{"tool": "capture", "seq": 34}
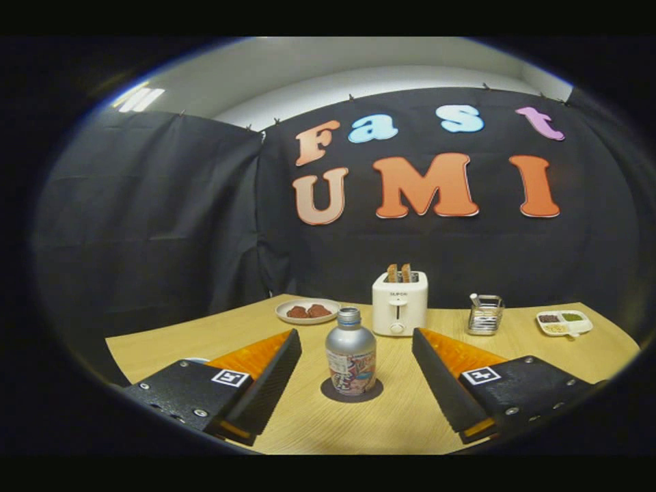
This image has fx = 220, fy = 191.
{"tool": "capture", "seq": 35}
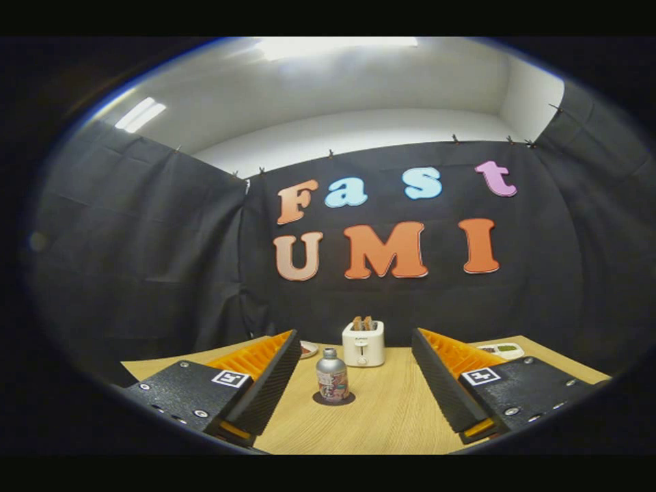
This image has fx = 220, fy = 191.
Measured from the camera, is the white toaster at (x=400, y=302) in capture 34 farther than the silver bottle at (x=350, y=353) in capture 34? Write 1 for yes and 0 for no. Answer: 1
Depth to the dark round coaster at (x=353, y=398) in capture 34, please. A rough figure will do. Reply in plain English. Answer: Maybe 26 centimetres.
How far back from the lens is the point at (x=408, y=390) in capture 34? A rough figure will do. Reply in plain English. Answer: It's roughly 26 centimetres from the lens.
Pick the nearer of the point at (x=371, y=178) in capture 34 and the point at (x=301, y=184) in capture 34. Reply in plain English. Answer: The point at (x=371, y=178) in capture 34 is closest.
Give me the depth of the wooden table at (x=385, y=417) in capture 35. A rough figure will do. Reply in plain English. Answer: Roughly 32 centimetres from the viewpoint.
